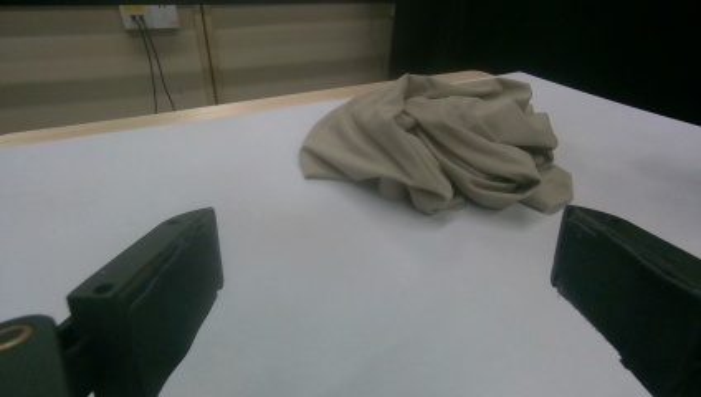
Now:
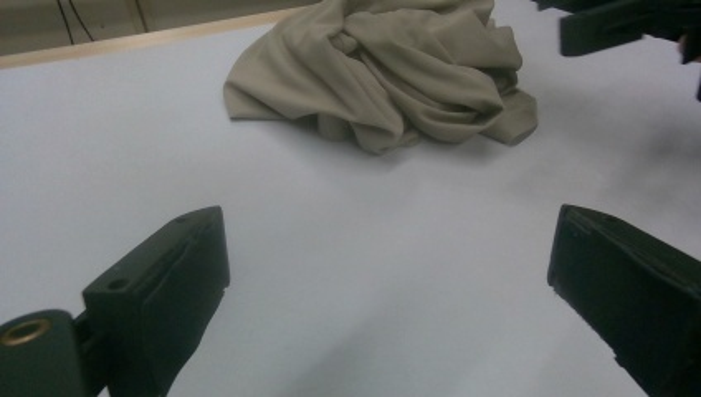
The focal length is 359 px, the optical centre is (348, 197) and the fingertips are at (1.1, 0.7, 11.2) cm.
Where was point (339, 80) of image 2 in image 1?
[401, 150]
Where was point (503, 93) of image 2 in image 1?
[540, 168]
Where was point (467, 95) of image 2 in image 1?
[508, 168]
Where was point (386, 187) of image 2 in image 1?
[436, 242]
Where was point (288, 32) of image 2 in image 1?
[357, 110]
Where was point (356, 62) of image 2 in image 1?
[414, 137]
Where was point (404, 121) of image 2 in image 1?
[452, 188]
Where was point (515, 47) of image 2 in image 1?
[551, 130]
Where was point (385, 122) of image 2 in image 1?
[437, 187]
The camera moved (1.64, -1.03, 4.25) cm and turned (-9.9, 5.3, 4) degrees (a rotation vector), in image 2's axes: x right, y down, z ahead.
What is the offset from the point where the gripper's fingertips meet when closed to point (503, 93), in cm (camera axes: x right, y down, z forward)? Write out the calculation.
Match in image 1: (540, 168)
Lens distortion: small
Without the rotation = (540, 168) rotated by (9.9, -5.3, -4) degrees = (500, 95)
Disparity in x = 500 - 503 = -3 px, too small to triangulate
Estimated depth ≈ 28.3 cm
Right of the camera = (x - centre x) * depth / focal length = (503 - 348) * 28.3 / 359 = 12.2 cm
Down from the camera = (y - centre y) * depth / focal length = (93 - 197) * 28.3 / 359 = -8.2 cm
Offset = (right, down, depth) - fingertips = (12.2, -8.2, 28.3) - (1.1, 0.7, 11.2) = (11.1, -8.9, 17.1) cm
Would closing now pinch that exact spot? no
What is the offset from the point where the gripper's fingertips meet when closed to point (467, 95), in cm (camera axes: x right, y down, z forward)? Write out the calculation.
Match in image 1: (508, 168)
Lens distortion: small
Without the rotation = (508, 168) rotated by (9.9, -5.3, -4) degrees = (469, 96)
Disparity in x = 469 - 467 = 2 px, too small to triangulate
Estimated depth ≈ 23.7 cm
Right of the camera = (x - centre x) * depth / focal length = (467 - 348) * 23.7 / 359 = 7.9 cm
Down from the camera = (y - centre y) * depth / focal length = (95 - 197) * 23.7 / 359 = -6.7 cm
Offset = (right, down, depth) - fingertips = (7.9, -6.7, 23.7) - (1.1, 0.7, 11.2) = (6.8, -7.4, 12.5) cm
Would closing now pinch that exact spot? no
